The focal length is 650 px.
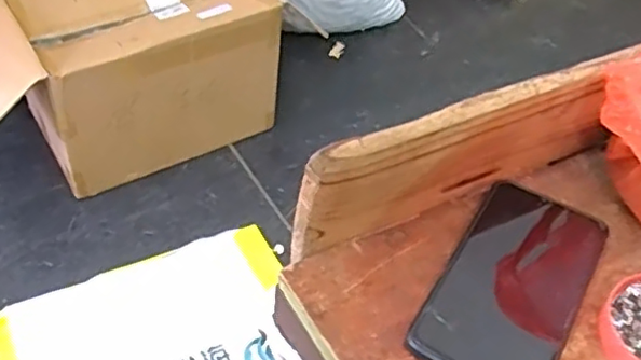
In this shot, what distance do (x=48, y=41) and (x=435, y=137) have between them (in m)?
1.22

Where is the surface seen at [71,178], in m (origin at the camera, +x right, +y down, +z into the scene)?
(-0.569, -0.005, 1.417)

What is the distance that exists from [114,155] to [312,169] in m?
1.14

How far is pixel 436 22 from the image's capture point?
7.262 feet

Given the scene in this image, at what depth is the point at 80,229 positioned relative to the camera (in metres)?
1.44

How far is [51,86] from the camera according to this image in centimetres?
125.3

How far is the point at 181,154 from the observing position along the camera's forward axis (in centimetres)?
158.0

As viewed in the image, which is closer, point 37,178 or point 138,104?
point 138,104

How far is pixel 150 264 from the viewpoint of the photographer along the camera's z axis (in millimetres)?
1379

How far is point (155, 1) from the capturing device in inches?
60.23

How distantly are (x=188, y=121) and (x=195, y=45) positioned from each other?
193 mm

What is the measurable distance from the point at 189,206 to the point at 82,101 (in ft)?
1.20

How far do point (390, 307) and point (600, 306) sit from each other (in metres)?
0.13

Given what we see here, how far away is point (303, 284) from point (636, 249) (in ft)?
0.74

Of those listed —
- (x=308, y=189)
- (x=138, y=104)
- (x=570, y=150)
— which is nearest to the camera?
(x=308, y=189)

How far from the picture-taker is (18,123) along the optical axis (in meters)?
1.63

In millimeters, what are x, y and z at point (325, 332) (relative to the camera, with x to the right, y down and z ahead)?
(1, 93, 403)

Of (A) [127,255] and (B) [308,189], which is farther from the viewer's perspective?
(A) [127,255]

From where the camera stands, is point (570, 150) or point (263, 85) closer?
point (570, 150)

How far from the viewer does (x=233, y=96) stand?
156.0 cm

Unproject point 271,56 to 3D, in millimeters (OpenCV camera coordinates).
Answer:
(-123, -292, 1554)

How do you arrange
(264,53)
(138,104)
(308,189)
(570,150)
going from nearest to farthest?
(308,189)
(570,150)
(138,104)
(264,53)

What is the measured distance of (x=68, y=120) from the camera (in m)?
1.30
